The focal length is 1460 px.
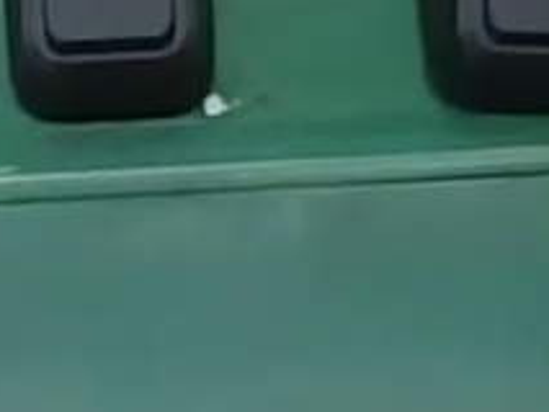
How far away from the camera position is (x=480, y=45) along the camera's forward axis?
0.294 m

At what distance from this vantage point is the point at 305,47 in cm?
31.5

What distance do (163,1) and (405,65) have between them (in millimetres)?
57

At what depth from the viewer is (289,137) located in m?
0.304

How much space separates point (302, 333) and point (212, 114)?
5.4cm

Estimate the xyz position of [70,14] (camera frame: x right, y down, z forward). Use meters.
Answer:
(-0.040, -0.038, 0.284)

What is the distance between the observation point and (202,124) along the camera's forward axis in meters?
0.302

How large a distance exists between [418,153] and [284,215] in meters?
0.038

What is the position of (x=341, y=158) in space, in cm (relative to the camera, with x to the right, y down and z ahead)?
(1.3, -1.0, 30.1)

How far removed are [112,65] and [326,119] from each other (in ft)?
0.154

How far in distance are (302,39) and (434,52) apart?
2.8 cm

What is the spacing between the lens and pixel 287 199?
11.05 inches

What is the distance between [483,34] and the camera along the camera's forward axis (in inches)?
11.56

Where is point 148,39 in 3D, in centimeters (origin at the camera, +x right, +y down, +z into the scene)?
(-2.5, -3.3, 28.7)

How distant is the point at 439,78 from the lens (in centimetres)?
31.0

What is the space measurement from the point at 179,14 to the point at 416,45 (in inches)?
2.22

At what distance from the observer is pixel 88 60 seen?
287mm

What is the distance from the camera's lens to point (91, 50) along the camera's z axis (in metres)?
0.286
